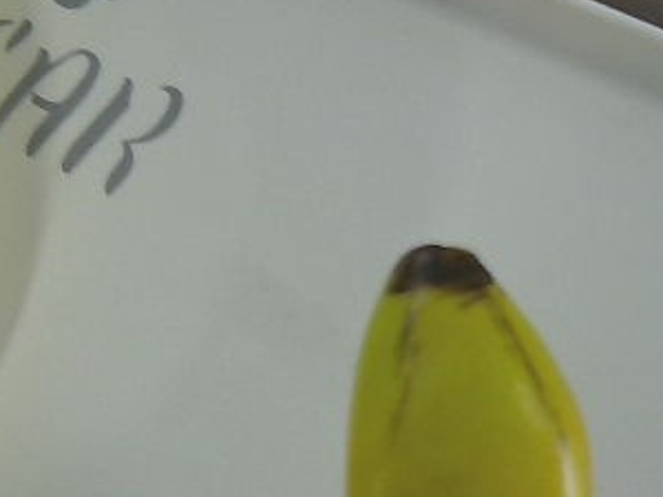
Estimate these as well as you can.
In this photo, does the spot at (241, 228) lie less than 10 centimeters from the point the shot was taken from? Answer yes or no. No
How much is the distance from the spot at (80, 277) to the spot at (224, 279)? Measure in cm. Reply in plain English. Close to 3.4 centimeters.
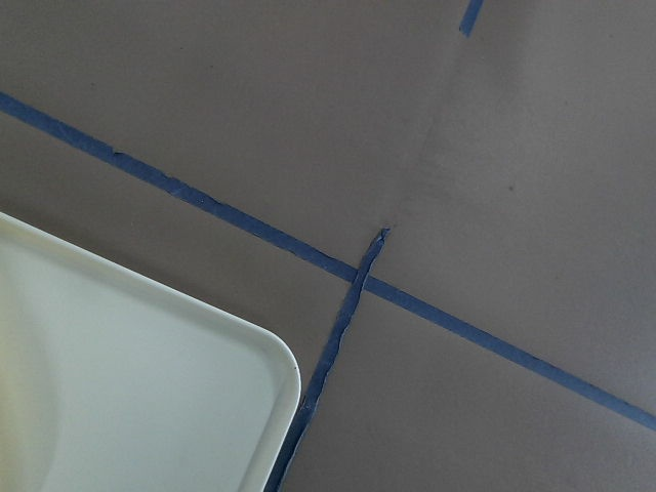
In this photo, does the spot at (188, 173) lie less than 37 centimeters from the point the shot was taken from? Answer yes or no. Yes
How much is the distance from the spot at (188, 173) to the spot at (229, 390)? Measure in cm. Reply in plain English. Close to 13.1 centimeters.
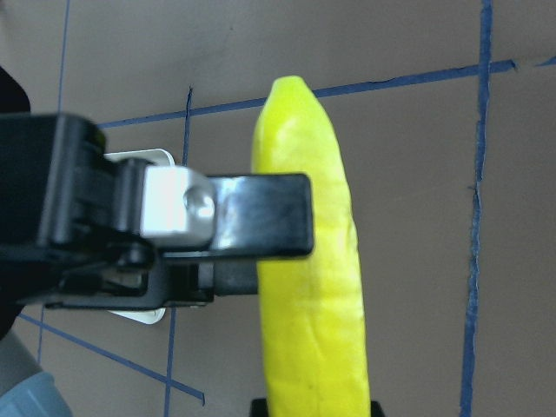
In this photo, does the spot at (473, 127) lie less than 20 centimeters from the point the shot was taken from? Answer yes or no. No
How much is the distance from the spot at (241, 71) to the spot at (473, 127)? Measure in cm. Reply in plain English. Close to 30.7 centimeters.
